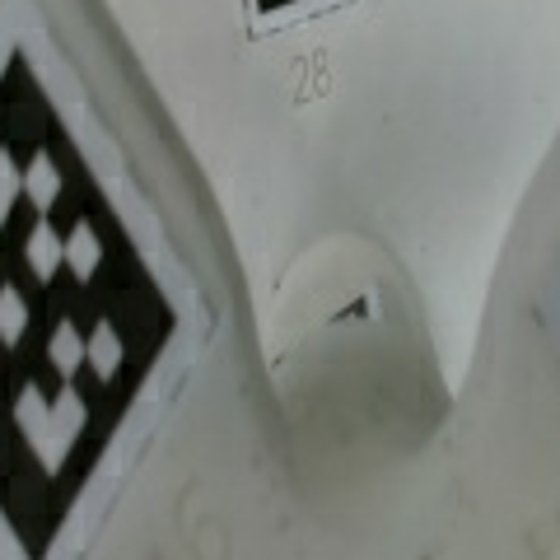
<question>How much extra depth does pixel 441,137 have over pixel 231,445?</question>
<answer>9.2 cm</answer>
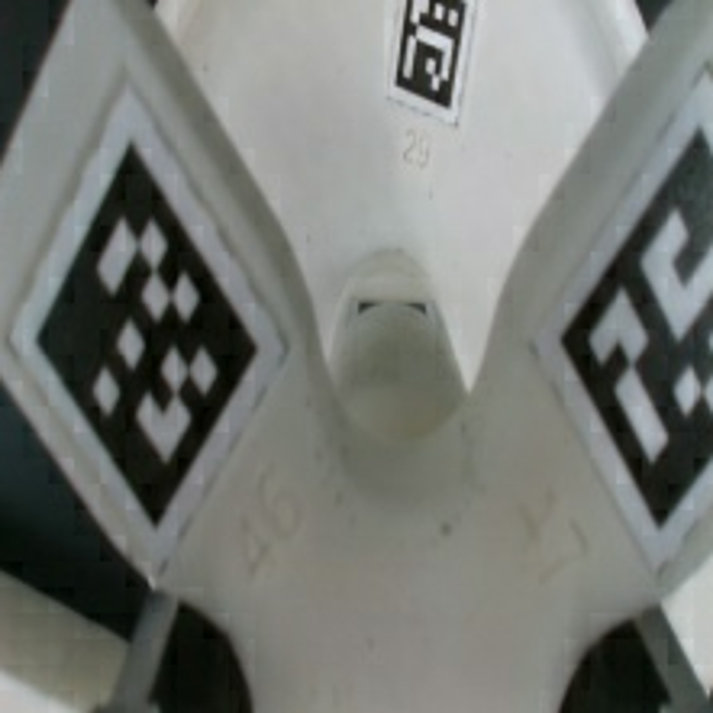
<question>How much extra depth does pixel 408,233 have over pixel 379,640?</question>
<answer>10.9 cm</answer>
